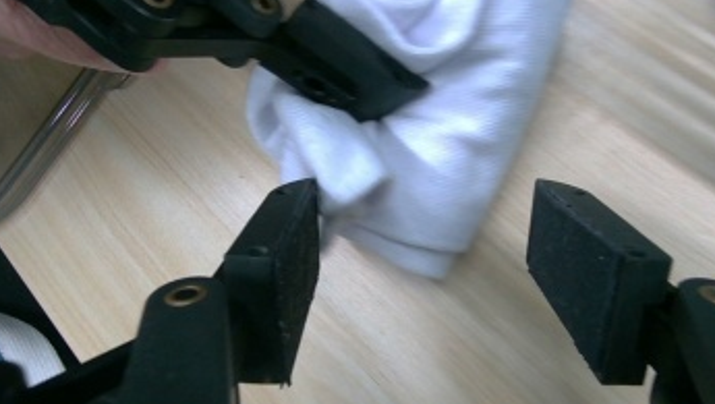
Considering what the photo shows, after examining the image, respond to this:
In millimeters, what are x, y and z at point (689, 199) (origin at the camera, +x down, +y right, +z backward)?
(0, 93, -120)

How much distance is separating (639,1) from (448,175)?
84 mm

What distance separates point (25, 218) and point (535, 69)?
0.207 m

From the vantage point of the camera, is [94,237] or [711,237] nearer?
[711,237]

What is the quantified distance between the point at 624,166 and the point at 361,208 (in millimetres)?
78

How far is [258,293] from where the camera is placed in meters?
0.069

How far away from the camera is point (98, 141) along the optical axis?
19.0cm

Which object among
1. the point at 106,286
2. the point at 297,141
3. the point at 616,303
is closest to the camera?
the point at 616,303

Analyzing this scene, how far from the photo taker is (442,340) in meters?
0.138

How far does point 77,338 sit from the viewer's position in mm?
181

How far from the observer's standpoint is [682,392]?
0.196 ft

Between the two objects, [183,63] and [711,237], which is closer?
[711,237]

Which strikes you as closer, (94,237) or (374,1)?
(374,1)

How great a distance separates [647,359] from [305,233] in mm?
60

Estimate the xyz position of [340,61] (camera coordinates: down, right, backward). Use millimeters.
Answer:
(-33, -4, -106)

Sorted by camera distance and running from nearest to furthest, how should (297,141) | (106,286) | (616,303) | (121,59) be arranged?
(616,303) < (121,59) < (297,141) < (106,286)

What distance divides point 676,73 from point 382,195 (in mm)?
94

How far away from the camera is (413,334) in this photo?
0.141 meters

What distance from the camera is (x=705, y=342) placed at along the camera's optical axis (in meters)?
0.053

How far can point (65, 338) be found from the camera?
7.20 inches

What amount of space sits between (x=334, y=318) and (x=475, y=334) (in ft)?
0.149

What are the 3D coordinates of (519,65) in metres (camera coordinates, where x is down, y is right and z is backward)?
(-0.034, 0.040, -0.108)

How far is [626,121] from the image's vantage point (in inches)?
5.02
